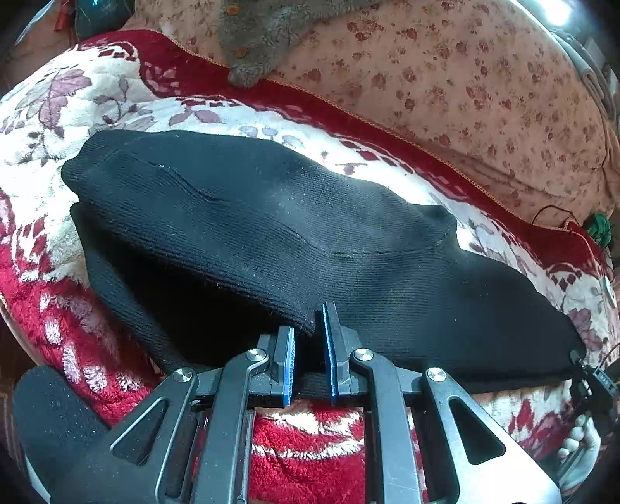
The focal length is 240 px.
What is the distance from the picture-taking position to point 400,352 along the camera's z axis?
0.411 ft

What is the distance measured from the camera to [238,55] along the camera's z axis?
11.90 inches

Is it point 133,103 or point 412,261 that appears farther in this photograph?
point 133,103

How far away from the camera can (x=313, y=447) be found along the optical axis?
10.9cm

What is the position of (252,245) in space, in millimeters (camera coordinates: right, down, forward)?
(-28, -5, 120)

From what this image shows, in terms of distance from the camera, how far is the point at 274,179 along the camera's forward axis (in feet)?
0.491

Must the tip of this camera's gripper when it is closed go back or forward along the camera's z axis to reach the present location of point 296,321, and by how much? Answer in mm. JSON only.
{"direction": "back", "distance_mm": 25}

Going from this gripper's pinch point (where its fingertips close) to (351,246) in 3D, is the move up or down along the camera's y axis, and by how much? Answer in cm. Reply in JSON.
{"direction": "up", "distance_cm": 4.0}

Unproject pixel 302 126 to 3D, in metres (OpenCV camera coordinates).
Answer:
(-0.007, -0.168, 0.282)

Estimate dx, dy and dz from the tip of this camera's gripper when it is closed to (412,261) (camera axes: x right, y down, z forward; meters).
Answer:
(0.074, -0.030, 0.024)

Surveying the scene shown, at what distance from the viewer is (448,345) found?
5.32 inches

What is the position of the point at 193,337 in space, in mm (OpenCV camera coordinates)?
(-59, 43, 108)

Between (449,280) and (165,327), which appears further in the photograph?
(449,280)

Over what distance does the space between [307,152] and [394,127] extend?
22.8cm

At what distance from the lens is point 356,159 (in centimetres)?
26.4

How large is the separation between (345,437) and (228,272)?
12.1cm

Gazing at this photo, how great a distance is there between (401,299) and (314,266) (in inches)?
2.38

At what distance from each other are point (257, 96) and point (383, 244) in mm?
327

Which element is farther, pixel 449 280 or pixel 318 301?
pixel 449 280

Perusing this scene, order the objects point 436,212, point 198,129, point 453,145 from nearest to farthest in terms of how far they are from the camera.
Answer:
point 436,212
point 198,129
point 453,145

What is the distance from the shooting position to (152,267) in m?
0.100

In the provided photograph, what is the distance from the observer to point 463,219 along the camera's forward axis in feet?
0.871

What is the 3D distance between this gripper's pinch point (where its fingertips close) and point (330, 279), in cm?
2.6

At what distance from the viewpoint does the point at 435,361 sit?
0.128 metres

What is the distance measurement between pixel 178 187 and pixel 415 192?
25.4 cm

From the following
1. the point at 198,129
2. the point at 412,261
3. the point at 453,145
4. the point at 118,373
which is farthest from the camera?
the point at 453,145

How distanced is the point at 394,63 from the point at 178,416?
502 mm
